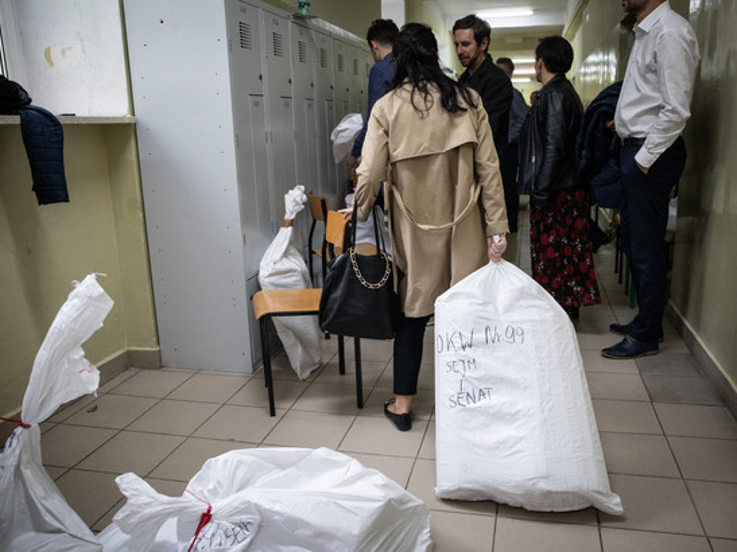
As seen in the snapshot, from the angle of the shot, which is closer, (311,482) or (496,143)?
(311,482)

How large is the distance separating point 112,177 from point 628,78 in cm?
249

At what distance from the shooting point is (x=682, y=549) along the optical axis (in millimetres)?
1822

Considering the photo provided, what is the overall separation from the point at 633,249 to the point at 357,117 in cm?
190

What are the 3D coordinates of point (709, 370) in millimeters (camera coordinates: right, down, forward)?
(1529, 426, 2933)

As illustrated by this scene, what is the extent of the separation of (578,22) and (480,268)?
8.25 meters

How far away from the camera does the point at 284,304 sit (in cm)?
282

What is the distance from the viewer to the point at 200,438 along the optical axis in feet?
8.53

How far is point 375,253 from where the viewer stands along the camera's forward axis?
2453 mm

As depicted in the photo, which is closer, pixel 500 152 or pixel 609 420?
pixel 609 420

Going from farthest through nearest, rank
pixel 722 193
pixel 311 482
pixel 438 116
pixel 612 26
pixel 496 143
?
pixel 612 26
pixel 496 143
pixel 722 193
pixel 438 116
pixel 311 482

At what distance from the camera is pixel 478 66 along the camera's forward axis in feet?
11.4

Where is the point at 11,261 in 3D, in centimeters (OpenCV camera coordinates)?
(-143, -6, 263)

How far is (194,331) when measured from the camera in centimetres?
330

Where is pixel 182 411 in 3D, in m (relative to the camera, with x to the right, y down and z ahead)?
(-0.81, 0.59, 2.85)

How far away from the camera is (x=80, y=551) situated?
5.45 feet

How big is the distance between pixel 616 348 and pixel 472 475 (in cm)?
160

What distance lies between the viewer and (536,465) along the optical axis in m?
1.91

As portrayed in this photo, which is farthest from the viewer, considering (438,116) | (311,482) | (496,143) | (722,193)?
(496,143)

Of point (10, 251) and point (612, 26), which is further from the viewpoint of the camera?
point (612, 26)

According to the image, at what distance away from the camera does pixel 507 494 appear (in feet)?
6.49

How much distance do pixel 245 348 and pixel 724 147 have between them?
2368mm

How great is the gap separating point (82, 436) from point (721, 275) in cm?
277
